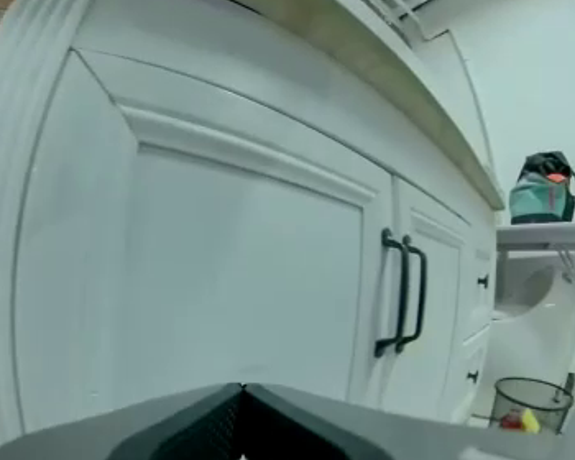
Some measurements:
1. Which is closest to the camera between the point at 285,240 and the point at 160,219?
The point at 160,219.
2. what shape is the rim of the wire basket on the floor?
Round
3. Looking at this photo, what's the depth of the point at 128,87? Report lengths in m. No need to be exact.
0.11 metres.
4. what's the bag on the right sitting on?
It's sitting on a light-coloured shelf or tabletop.
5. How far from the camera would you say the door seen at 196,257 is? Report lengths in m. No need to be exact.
0.13 metres.
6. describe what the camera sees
A close, tilted view of white cabinetry with dark handles under a countertop, with a teal and black bag on a shelf and a wire basket off to the right.
